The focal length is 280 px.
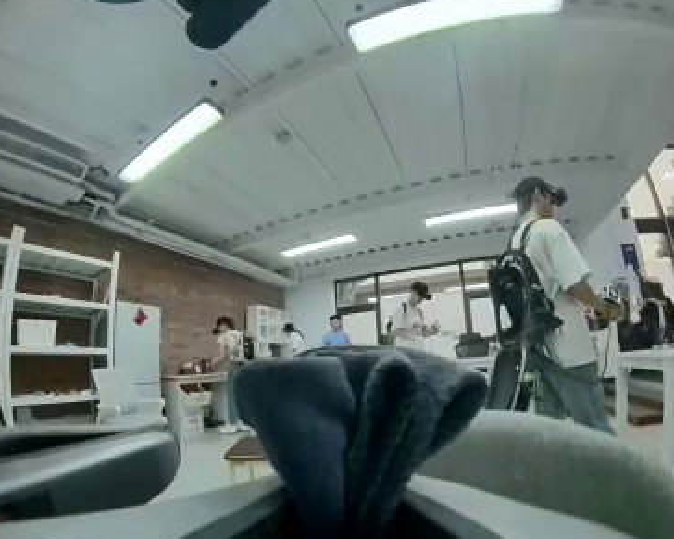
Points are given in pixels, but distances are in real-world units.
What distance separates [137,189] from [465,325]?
526.4 centimetres

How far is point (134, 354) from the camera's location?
2463 millimetres

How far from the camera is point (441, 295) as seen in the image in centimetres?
494.1

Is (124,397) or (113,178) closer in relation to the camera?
(124,397)

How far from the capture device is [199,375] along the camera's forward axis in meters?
3.371

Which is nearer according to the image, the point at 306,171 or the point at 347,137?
the point at 347,137

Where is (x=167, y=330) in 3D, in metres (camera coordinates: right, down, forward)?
(-2.390, 0.768, 3.500)

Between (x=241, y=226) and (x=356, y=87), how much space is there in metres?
2.798

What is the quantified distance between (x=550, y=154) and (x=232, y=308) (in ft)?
16.851

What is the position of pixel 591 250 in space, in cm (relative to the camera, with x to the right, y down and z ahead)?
(431.8, -54.2, 381.7)

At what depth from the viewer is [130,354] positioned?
242.7 cm

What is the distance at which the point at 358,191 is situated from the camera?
3.631 meters

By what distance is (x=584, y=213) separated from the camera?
3621 mm

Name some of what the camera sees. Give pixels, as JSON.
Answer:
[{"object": "backpack", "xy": [519, 293]}]

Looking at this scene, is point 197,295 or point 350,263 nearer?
point 197,295

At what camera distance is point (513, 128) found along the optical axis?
2.444 metres

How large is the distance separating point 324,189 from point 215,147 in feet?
4.573

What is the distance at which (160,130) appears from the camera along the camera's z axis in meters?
2.300
